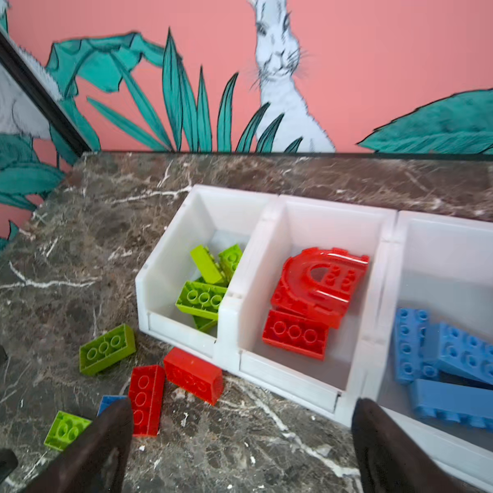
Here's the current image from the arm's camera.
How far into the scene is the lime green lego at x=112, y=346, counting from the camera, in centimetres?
33.7cm
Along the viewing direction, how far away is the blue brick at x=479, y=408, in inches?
8.1in
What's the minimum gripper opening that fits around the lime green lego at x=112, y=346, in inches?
1.6in
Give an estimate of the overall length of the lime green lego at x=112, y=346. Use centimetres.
7.3cm
